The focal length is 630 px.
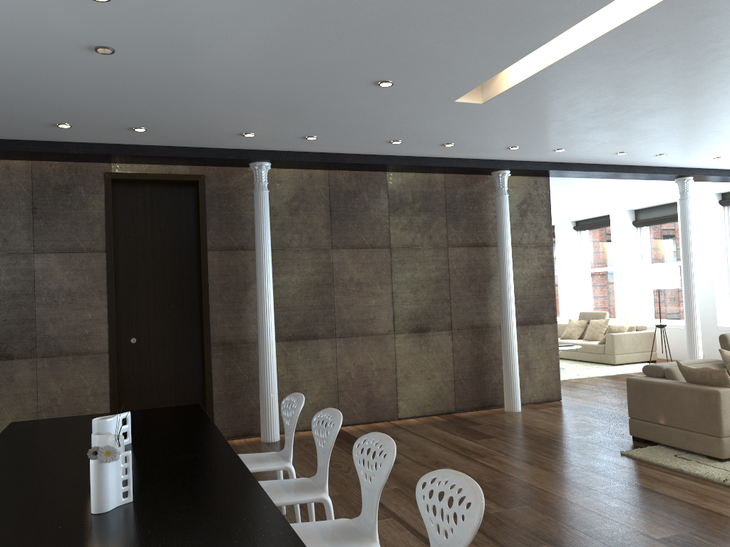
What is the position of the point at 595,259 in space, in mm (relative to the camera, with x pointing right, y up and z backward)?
(5222, 315, -14316)

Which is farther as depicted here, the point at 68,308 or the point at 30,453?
the point at 68,308

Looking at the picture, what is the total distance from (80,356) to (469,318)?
4.34 meters

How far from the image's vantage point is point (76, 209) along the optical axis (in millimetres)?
6232

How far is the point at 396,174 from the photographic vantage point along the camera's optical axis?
24.5 feet

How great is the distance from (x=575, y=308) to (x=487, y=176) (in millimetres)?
7820

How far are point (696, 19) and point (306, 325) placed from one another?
4.66 metres

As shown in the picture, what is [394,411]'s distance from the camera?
7308 millimetres

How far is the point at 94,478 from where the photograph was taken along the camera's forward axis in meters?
2.20

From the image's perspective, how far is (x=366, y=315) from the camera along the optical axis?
7.25m

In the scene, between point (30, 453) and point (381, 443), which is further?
point (30, 453)

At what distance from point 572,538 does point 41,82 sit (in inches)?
176

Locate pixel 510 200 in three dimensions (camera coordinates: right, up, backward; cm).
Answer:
(185, 93, -800)

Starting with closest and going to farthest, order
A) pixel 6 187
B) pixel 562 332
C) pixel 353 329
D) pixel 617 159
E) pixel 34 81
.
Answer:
pixel 34 81
pixel 6 187
pixel 353 329
pixel 617 159
pixel 562 332

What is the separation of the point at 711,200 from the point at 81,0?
10885mm

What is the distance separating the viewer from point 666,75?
4716 mm

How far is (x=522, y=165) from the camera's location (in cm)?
759

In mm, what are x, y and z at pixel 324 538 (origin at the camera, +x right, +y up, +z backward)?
(-170, -1117, -2666)

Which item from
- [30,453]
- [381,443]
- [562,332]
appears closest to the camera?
[381,443]

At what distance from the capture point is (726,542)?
350 cm

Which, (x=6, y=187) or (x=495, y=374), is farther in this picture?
(x=495, y=374)

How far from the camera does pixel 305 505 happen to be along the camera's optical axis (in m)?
4.45

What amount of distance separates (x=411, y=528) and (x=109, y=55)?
11.4 feet
